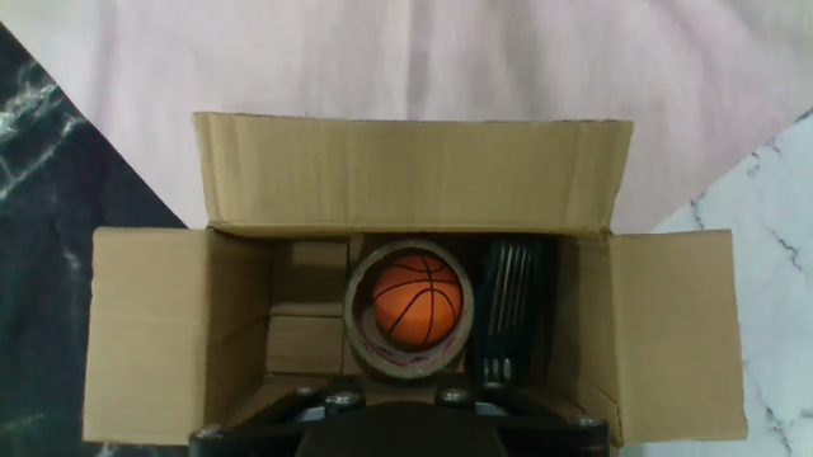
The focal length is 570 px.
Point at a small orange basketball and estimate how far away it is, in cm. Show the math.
Position in the image: (416, 300)
Edge pixels: (382, 334), (449, 268)
Size in the image = sqrt((449 - 382)**2 + (334 - 268)**2) = 94 px
True size ~ 6.2 cm
Depth = focal length * true size / size in the image = 570 * 6.2 / 94 = 37.6 cm
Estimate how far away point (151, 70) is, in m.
0.426
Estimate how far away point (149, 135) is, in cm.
42.4
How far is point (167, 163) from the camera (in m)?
0.424
